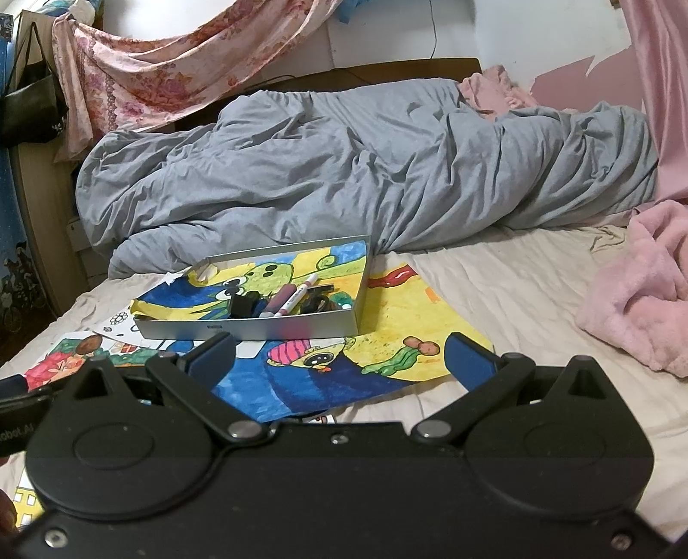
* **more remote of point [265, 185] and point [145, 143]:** point [145, 143]
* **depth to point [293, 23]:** 1.06 m
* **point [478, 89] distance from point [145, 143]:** 1.09 m
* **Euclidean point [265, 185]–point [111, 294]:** 0.47 m
